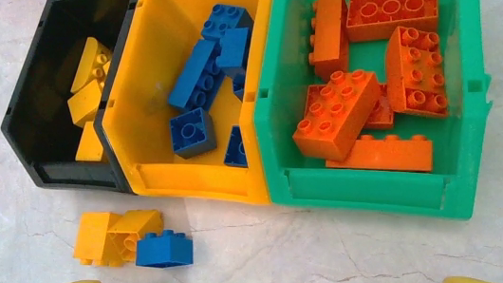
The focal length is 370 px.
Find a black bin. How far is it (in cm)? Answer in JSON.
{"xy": [23, 132], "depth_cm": 32.9}
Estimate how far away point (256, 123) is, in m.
0.221
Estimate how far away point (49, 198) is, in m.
0.383
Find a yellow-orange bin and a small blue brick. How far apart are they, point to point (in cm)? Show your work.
Yellow-orange bin: pixel (170, 43), depth: about 32.3 cm
Small blue brick: pixel (166, 251), depth: about 27.3 cm
Gap in the image plane: about 16.8 cm
Depth gap = 32.3 - 27.3 = 5.0 cm
Straight-line distance = sqrt(gap in the image plane^2 + depth gap^2) = sqrt(16.8^2 + 5.0^2) = 17.5 cm
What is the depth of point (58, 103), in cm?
36.0
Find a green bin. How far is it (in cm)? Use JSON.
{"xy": [364, 190], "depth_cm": 22.2}
